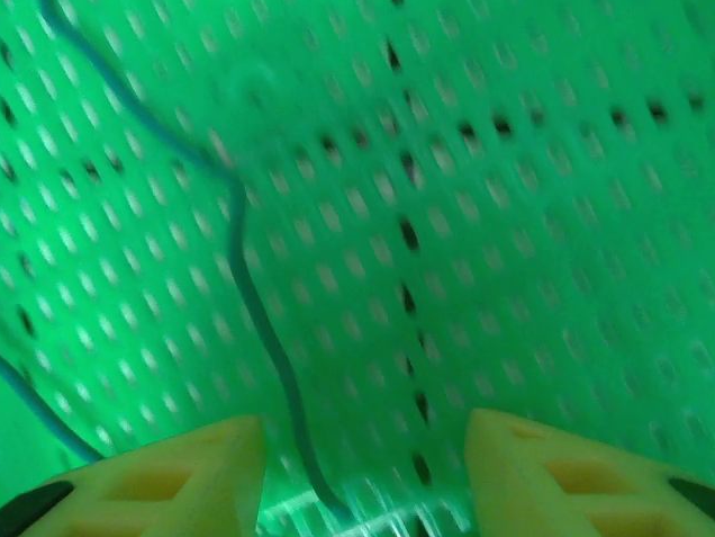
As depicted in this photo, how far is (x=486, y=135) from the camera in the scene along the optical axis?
9.1cm

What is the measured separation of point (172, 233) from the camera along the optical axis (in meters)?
0.103

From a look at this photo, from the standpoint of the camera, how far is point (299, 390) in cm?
9.9

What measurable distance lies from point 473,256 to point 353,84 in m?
0.045

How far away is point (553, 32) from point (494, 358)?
0.220ft

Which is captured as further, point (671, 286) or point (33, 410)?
point (33, 410)

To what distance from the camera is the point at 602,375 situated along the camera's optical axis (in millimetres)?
89

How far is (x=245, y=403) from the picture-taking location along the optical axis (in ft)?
0.332

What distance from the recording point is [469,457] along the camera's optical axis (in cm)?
9.2

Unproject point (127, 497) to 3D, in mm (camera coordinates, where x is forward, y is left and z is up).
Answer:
(68, 36, -36)

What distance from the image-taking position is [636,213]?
0.286 ft

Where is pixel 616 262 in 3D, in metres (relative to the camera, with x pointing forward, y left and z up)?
(0.088, -0.052, 0.001)

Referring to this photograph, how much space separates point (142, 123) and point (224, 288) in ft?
0.142

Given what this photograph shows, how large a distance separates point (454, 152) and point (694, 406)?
0.227 ft

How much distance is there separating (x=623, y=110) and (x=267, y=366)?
91 millimetres

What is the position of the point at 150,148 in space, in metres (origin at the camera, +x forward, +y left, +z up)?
(0.103, 0.048, 0.028)

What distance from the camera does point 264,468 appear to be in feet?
0.311

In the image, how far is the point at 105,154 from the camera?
0.343 feet

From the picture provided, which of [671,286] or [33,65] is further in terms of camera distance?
[33,65]

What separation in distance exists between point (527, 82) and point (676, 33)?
28 millimetres
